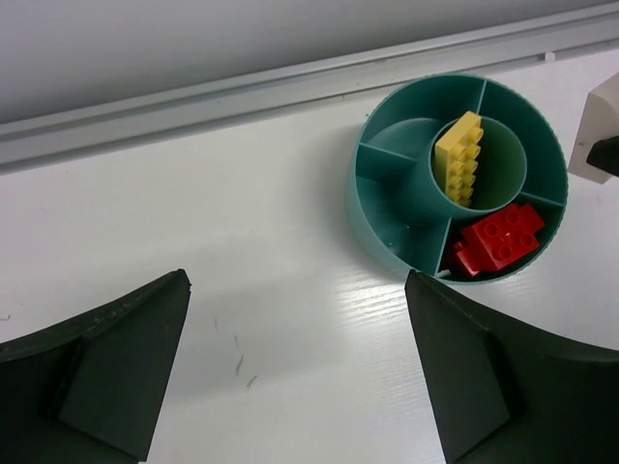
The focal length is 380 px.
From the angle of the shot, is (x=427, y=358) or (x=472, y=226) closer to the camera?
(x=427, y=358)

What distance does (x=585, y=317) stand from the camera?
33.5cm

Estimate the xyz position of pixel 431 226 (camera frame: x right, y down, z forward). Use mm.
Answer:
(88, -4, 279)

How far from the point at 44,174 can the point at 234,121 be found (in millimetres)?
180

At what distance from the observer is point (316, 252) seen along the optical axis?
1.112 feet

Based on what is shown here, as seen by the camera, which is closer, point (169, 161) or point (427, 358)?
point (427, 358)

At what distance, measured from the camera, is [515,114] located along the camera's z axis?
0.918 feet

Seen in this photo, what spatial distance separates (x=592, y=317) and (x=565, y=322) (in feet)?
0.084

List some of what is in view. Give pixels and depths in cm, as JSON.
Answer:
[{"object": "grey rail", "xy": [243, 92], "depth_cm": 37.8}]

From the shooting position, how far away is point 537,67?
37.3 cm

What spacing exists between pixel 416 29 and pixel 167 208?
0.306 m

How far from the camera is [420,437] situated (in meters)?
0.317

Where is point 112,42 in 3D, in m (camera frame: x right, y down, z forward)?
(-0.162, -0.154, 0.302)

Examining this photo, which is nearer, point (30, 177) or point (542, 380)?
point (542, 380)

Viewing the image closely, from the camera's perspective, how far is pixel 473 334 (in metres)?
0.088

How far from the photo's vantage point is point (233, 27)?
32.0cm

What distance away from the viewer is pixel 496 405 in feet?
0.253

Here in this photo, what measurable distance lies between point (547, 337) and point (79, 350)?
100 millimetres
